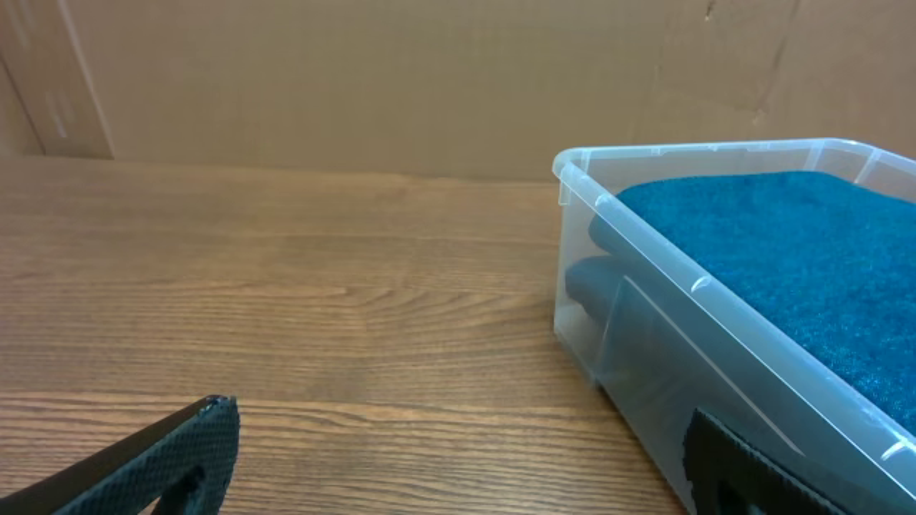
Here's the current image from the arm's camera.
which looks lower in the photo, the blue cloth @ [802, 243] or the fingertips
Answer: the fingertips
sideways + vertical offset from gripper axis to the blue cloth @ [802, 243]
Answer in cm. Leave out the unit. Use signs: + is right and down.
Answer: [17.8, 2.6]
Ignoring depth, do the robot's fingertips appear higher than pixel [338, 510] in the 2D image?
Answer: yes
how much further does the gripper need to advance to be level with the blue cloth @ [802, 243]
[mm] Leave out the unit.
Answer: 147
